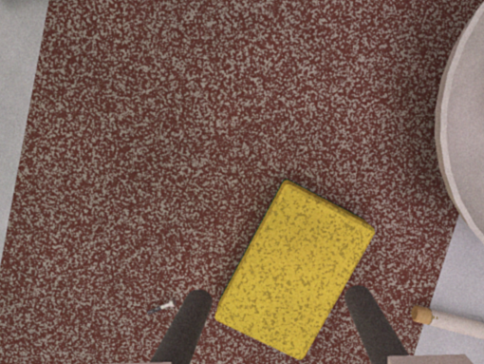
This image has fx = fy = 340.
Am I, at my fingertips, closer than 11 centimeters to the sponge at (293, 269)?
Yep
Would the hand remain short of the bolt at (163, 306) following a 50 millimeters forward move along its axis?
Yep
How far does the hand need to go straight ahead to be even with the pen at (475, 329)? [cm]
Approx. 6.9 centimeters
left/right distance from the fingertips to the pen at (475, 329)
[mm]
Right by 134 millimeters
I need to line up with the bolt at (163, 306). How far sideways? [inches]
Left by 3.0 inches
